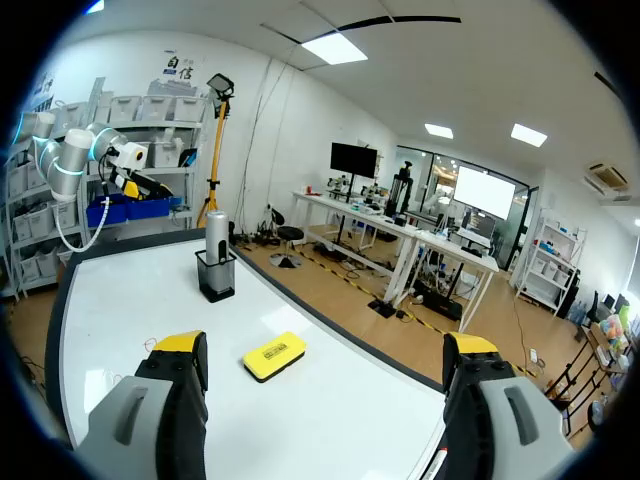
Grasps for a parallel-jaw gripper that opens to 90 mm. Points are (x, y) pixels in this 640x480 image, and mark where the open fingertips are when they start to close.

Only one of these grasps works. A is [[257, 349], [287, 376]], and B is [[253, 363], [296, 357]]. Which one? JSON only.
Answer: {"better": "A", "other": "too_narrow"}

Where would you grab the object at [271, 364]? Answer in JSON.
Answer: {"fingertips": [[263, 342], [295, 376]]}

